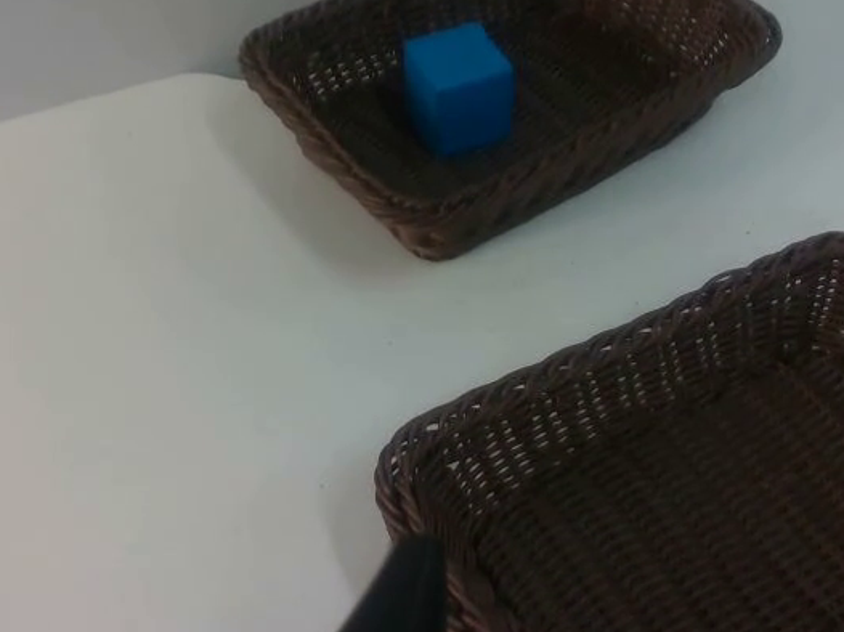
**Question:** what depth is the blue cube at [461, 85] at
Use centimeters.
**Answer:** approx. 56.0 cm

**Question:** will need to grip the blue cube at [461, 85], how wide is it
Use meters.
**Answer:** approx. 0.066 m

